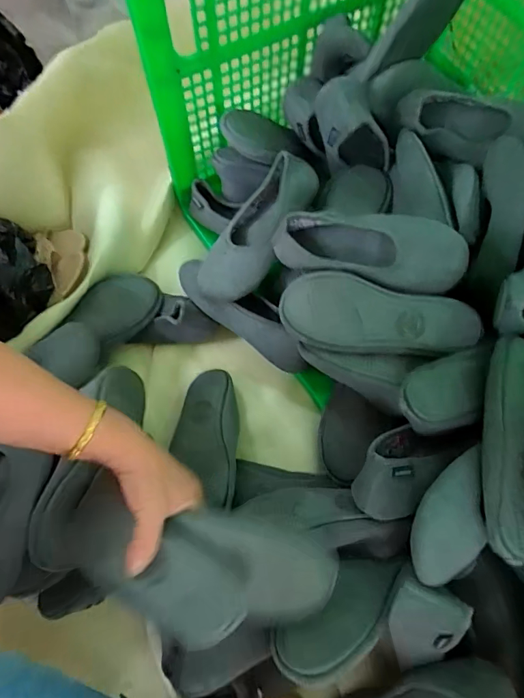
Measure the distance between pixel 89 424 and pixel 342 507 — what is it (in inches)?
11.88

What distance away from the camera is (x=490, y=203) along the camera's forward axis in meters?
0.611

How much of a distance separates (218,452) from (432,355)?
0.986 feet

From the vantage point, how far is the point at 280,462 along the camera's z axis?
59.9cm

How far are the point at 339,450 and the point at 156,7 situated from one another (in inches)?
22.89

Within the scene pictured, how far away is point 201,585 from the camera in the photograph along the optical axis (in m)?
0.348

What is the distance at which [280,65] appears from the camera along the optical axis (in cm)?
63.9

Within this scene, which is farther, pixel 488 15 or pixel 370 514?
pixel 488 15

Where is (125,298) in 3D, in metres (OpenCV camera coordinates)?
(-0.206, -0.074, 0.637)

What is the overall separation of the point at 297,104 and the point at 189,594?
2.125 ft

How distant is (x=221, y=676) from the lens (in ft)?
1.281

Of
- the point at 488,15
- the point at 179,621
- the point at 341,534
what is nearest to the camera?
the point at 179,621

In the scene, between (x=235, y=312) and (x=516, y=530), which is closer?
(x=516, y=530)

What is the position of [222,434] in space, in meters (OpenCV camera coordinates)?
(-0.055, 0.122, 0.573)

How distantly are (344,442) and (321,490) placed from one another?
89 millimetres

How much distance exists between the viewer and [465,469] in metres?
0.420

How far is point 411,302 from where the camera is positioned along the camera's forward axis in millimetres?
498

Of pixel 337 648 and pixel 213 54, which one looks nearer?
pixel 337 648

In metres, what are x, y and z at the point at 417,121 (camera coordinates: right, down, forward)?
(0.230, -0.331, 0.633)

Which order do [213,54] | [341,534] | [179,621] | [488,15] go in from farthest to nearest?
[488,15] → [213,54] → [341,534] → [179,621]

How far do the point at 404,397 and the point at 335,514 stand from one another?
0.522 feet

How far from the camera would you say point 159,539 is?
37.0 centimetres

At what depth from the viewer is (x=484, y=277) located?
22.85 inches
